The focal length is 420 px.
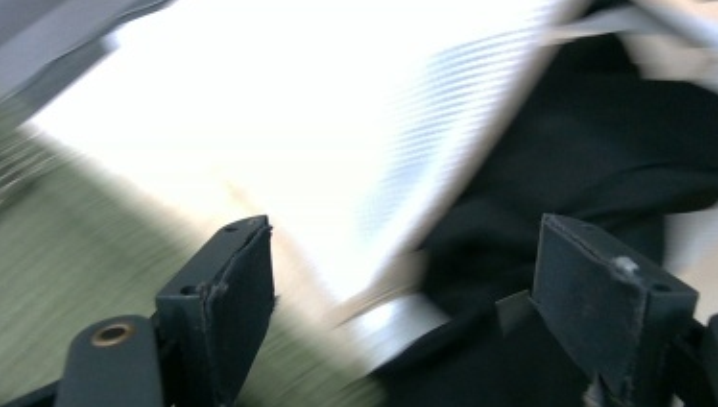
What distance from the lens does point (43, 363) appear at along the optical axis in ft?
0.961

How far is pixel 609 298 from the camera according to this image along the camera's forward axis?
73 mm

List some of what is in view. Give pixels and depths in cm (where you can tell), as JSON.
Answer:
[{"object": "white bag", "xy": [350, 125], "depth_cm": 35.6}, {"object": "garment", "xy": [578, 144]}]

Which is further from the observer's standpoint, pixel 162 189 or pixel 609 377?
pixel 162 189

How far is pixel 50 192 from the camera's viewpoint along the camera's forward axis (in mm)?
355

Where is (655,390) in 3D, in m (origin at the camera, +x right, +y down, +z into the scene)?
(0.050, 0.032, 0.068)

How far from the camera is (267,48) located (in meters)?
0.405

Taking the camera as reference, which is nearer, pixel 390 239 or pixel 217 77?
pixel 390 239

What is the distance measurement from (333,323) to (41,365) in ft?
0.679

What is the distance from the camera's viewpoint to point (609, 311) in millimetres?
73

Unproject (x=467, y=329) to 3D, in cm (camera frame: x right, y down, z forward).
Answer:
(6.9, 8.0, 26.2)

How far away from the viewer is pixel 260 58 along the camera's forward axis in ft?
1.313

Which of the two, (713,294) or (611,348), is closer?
(611,348)

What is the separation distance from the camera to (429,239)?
26.6 centimetres

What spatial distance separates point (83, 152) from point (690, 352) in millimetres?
432

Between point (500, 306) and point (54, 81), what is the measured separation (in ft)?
1.500

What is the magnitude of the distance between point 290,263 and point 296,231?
0.085ft

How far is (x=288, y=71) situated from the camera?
39.0 cm
